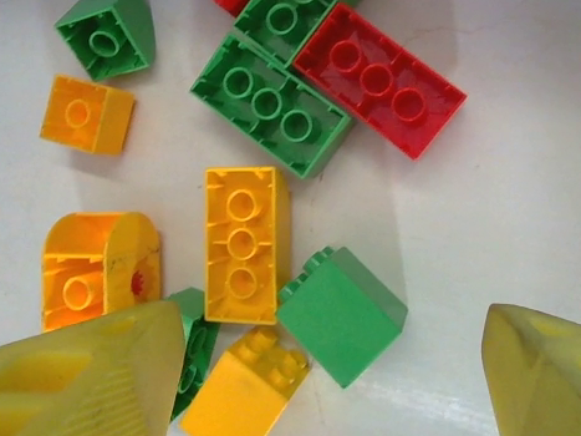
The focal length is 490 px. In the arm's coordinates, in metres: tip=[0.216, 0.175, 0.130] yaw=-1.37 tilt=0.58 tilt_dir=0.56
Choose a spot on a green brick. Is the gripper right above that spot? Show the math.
Green brick: pixel (342, 314)
Spot straight below the gripper: (395, 251)
Offset right in the picture: about -0.016 m
Offset up in the picture: about -0.020 m
Picture right, in the arm's axes = (cos(yaw), sin(yaw)) = (cos(-1.37), sin(-1.37)) = (0.199, -0.980)
Picture up, in the arm's axes = (-sin(yaw), cos(yaw)) = (0.980, 0.199)
Move = offset right * picture right + offset up * picture up = -0.016 * (0.199, -0.980) + (-0.020) * (0.980, 0.199) = (-0.023, 0.012) m
Target = tip + move = (0.216, 0.175) + (-0.023, 0.012) = (0.193, 0.187) m
Length of the move = sqrt((-0.023)^2 + 0.012^2) = 0.026 m
Lined up (within 0.02 m)? 0.026 >= 0.02, so no
